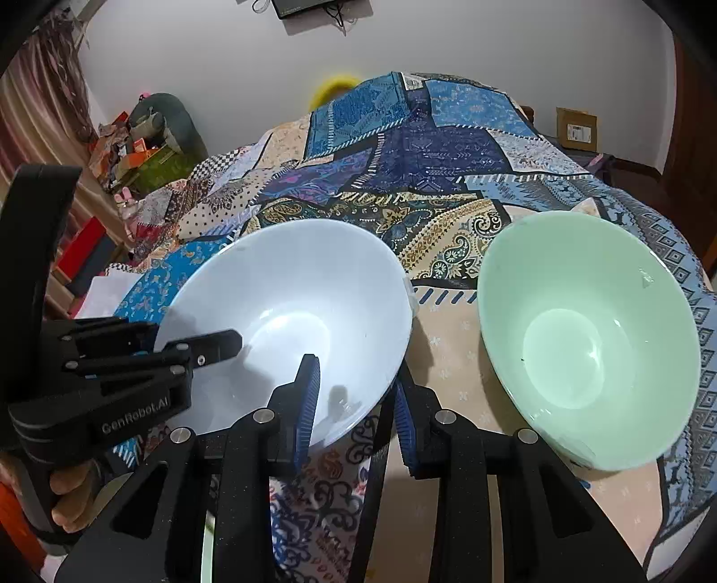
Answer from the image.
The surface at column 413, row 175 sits 300 mm from the camera.
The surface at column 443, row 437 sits 70 mm from the camera.
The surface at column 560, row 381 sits 114 mm from the camera.
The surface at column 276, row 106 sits 1177 mm from the camera.
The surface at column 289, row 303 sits 184 mm from the camera.
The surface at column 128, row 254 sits 811 mm from the camera.
